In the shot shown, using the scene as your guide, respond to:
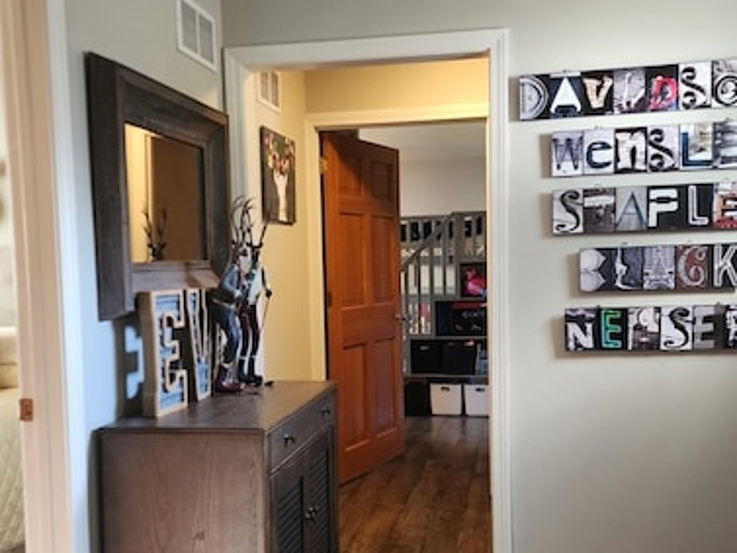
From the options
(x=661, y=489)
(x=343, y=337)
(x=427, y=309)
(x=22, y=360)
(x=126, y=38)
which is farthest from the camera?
(x=427, y=309)

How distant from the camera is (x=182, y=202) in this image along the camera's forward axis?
8.13 ft

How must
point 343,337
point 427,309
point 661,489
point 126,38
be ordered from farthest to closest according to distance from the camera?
point 427,309 > point 343,337 > point 661,489 > point 126,38

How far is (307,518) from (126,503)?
61cm

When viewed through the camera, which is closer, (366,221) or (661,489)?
(661,489)

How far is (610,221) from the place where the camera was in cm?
260

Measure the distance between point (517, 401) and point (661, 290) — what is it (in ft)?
2.16

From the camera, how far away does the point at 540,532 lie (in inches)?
106

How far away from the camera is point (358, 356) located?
4.42 metres

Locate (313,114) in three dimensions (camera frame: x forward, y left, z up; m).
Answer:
(4.17, 0.31, 0.91)

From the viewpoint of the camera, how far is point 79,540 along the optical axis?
1864 mm

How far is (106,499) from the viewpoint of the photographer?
196 cm

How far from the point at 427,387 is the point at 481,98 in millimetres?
2984

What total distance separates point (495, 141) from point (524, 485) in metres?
1.30

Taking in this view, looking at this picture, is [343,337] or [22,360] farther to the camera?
[343,337]

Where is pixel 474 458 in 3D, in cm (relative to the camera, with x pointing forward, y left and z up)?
(472, -70, -121)

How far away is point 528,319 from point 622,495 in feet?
2.44

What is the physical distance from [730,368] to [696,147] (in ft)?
2.59

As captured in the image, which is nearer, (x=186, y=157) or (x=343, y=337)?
(x=186, y=157)

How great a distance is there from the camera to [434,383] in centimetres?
624

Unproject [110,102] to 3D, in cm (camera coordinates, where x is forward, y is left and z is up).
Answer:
(201, 70, 47)

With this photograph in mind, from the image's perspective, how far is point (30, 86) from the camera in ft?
5.95

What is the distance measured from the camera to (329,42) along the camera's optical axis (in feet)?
9.30
